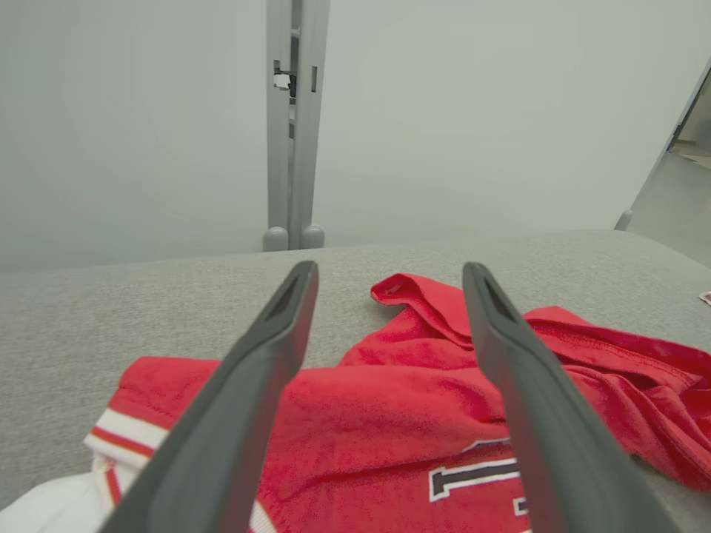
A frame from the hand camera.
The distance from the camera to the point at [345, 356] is 9.0 in.
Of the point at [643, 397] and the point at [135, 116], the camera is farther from the point at [135, 116].
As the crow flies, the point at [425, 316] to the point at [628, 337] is 4.9 in.
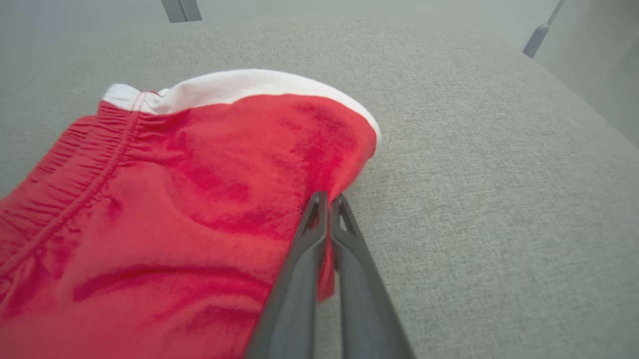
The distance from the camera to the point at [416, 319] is 4.3 in.
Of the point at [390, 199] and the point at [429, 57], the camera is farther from the point at [429, 57].
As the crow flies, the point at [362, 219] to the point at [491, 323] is 2.9 in.
